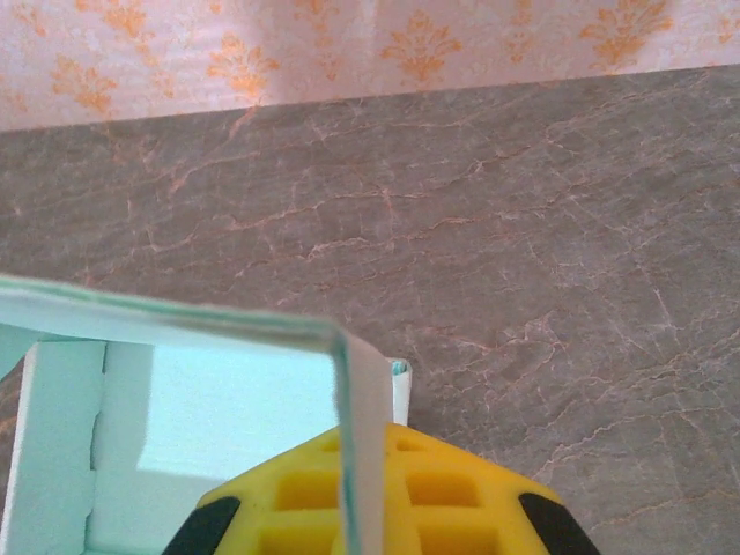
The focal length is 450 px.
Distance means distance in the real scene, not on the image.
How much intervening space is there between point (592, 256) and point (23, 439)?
289 mm

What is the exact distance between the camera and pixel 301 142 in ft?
1.168

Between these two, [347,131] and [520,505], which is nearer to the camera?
[520,505]

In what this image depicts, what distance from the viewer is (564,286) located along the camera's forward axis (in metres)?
0.258

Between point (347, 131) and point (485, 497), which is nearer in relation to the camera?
point (485, 497)

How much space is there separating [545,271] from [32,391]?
0.833ft

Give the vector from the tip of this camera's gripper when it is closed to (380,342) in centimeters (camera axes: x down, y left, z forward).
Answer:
(0.4, -0.3, 16.3)

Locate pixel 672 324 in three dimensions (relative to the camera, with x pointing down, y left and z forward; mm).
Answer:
(27, -158, 237)

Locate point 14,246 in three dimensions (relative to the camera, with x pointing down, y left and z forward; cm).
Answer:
(-2.1, 27.5, 34.2)

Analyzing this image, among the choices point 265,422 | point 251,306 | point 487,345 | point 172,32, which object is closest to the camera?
point 265,422

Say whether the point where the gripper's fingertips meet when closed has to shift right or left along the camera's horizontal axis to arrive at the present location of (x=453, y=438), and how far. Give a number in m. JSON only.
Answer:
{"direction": "right", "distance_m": 0.039}

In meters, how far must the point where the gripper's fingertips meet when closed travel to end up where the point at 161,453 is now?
0.146

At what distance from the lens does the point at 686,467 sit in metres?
0.202

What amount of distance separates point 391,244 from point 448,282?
46 mm

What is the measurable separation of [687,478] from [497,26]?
0.978 ft

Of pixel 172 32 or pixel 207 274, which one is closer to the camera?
pixel 207 274

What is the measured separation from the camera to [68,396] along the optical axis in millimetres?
186

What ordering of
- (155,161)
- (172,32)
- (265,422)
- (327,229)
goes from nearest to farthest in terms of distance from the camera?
(265,422)
(327,229)
(172,32)
(155,161)

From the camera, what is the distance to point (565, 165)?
0.304 meters

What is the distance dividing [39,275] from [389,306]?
0.840 ft

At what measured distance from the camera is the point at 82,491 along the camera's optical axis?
191mm

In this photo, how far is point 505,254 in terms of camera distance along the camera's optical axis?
0.274 meters

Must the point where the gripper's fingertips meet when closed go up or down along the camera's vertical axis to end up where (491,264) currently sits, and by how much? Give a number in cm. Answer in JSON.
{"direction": "up", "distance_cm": 4.1}

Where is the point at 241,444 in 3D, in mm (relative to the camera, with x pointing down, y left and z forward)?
(73, 57, 193)

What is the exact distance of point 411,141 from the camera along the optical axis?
13.30 inches

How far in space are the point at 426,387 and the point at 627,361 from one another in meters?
0.104

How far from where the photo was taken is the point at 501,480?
6.8 centimetres
